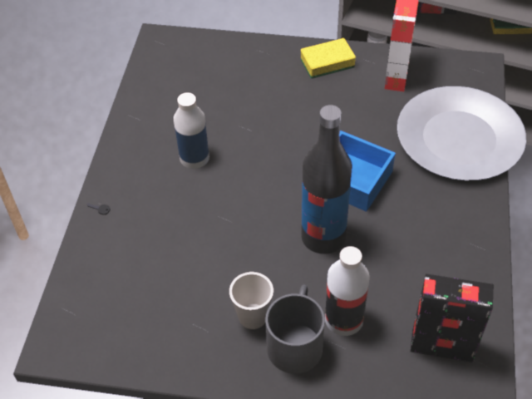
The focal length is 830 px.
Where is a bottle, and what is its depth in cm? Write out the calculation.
Position in the image: (326, 187)
Endpoints: (303, 178), (350, 180)
Size in the image = sqrt((350 - 303)^2 + (180 - 178)^2) = 47 px
Real size ≈ 7.2 cm
Depth = focal length * real size / size in the image = 830 * 7.2 / 47 = 127.1 cm
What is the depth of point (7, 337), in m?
2.079
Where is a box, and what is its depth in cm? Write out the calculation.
Position in the image: (401, 44)
Endpoints: (391, 43), (411, 46)
Size in the image = sqrt((411 - 391)^2 + (46 - 43)^2) = 20 px
Real size ≈ 3.7 cm
Depth = focal length * real size / size in the image = 830 * 3.7 / 20 = 153.6 cm
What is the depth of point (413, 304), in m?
1.331
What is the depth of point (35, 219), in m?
2.308
